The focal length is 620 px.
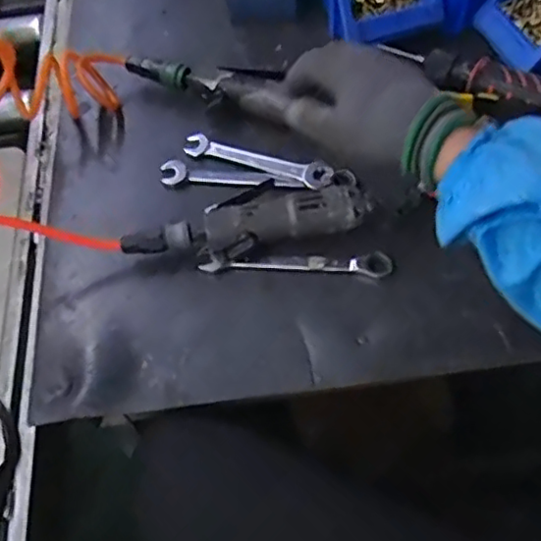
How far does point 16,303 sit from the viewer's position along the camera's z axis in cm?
57.4

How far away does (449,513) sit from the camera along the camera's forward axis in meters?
1.05

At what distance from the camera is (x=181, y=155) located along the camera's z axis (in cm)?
64.9

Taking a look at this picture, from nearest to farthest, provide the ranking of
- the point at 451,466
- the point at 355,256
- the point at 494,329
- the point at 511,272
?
the point at 511,272 < the point at 494,329 < the point at 355,256 < the point at 451,466

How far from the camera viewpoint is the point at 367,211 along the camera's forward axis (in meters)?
0.56

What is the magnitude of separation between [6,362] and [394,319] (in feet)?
1.12

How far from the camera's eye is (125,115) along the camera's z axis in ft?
2.29

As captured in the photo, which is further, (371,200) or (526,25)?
(526,25)

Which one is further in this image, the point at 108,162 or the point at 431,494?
the point at 431,494

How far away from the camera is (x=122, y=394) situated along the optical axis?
1.662 ft

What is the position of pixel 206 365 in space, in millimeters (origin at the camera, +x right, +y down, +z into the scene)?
(-54, 80, 519)

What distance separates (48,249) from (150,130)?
0.18 metres

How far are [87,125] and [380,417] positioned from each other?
27.27 inches

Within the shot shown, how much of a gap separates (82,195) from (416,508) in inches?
31.25

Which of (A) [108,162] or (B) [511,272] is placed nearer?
(B) [511,272]

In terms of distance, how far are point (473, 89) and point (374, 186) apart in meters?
0.17

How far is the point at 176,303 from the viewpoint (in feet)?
1.81

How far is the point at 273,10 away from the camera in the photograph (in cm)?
74.1

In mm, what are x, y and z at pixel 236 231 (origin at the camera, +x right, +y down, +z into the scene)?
(-31, -35, 555)

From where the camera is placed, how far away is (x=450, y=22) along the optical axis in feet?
2.30

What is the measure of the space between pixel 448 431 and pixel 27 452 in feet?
2.42

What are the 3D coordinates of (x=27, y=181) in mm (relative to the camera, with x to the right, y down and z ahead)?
(-261, -96, 662)

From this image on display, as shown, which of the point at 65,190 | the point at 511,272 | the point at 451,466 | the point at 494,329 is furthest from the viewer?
the point at 451,466
